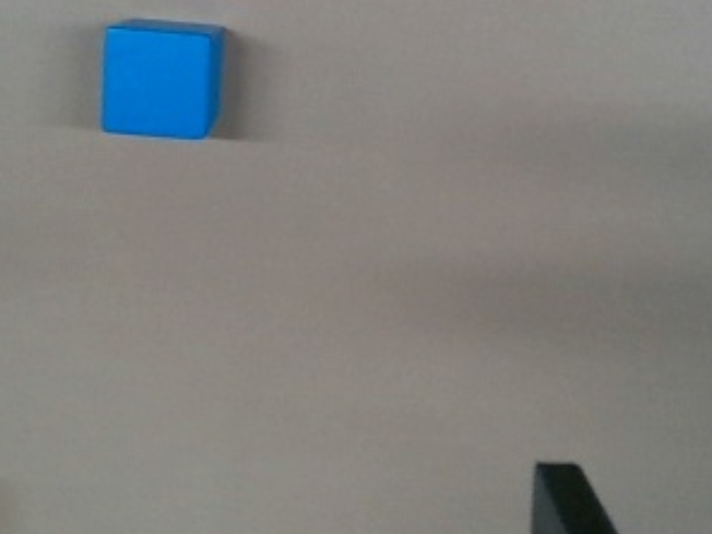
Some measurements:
Question: Would you mind estimating how wide the blue block at (162, 82) is? (Unit: meters) Leave out the unit.
Answer: 0.053

Question: Range to the blue block at (162, 82)? (Unit: meters) Leave out the unit.
Answer: 0.426

